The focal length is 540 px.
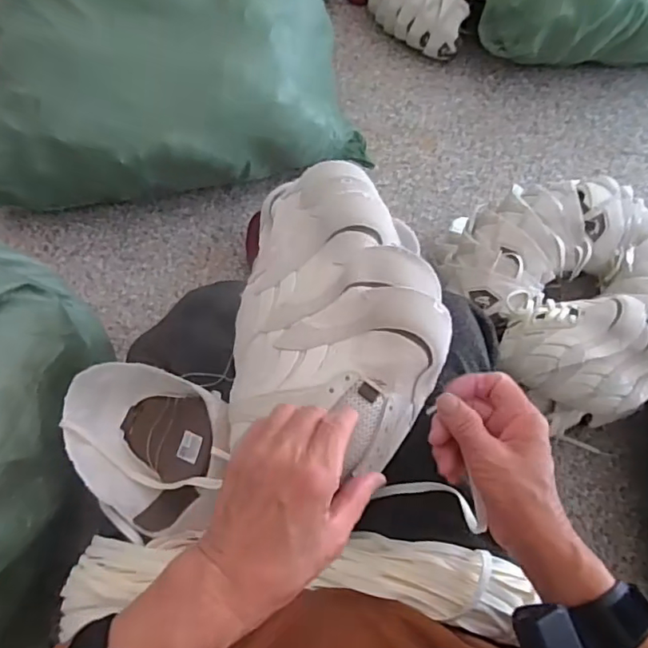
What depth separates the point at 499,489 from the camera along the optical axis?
37.6 centimetres

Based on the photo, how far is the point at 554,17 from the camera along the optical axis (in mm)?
1145

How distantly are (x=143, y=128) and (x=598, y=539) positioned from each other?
101.3 cm

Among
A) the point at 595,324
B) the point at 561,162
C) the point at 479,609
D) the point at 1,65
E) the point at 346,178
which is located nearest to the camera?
the point at 479,609

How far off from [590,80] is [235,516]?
1.411 meters

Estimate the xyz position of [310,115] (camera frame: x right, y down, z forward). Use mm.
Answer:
(-26, -374, 979)

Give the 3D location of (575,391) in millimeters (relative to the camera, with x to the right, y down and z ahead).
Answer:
(353, 95, 769)

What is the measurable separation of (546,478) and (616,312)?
45.4cm

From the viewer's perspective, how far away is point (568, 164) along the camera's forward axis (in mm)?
1213

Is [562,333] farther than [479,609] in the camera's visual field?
Yes

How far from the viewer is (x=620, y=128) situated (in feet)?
4.151

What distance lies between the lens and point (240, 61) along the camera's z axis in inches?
35.69

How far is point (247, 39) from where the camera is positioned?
910 millimetres

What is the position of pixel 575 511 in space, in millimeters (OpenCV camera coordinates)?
(417, 313, 901)

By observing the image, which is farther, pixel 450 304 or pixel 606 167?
pixel 606 167

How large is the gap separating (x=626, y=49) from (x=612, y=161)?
228 mm

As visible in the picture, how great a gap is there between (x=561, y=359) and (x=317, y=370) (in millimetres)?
460

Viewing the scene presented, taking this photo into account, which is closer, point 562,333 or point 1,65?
point 562,333

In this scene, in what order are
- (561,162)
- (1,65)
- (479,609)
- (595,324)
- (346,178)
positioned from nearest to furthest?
1. (479,609)
2. (346,178)
3. (595,324)
4. (1,65)
5. (561,162)

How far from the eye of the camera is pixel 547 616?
33.0cm

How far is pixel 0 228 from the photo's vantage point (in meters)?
1.078

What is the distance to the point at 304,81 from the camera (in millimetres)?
975

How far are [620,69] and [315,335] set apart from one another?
4.320 feet
